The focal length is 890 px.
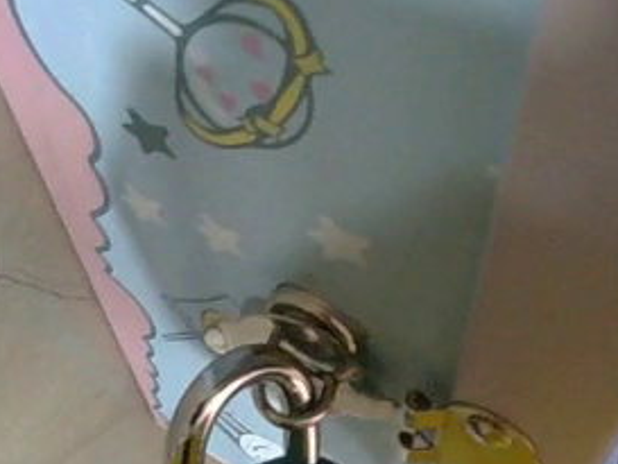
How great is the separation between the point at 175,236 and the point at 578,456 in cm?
4.7

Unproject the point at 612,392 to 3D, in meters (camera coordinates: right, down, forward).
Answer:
(0.024, 0.013, 0.072)

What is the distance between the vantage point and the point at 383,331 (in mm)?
85

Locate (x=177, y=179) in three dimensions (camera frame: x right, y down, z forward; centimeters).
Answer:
(-1.3, -0.5, 8.9)

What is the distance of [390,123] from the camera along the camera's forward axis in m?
0.064

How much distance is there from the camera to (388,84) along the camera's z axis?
0.203ft

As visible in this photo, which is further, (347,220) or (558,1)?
(347,220)

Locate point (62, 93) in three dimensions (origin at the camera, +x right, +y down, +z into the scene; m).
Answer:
(-0.026, -0.014, 0.091)

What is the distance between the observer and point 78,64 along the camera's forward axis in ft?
0.276

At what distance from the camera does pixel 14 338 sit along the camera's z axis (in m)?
0.123

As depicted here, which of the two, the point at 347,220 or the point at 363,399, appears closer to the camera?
the point at 347,220

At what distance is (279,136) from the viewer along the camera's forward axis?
73mm

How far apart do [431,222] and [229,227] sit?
2.6 centimetres

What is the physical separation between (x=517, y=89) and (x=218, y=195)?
0.038 meters

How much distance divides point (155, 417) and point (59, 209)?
70mm

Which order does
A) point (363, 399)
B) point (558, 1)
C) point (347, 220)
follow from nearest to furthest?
point (558, 1), point (347, 220), point (363, 399)

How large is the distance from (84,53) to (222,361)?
33mm

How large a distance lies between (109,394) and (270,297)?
0.076 m

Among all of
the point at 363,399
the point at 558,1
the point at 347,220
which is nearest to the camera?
the point at 558,1

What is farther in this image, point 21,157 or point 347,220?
point 21,157

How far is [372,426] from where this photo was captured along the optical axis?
0.101m

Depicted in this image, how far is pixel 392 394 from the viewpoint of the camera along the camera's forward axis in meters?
0.092

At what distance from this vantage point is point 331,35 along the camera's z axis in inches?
2.42
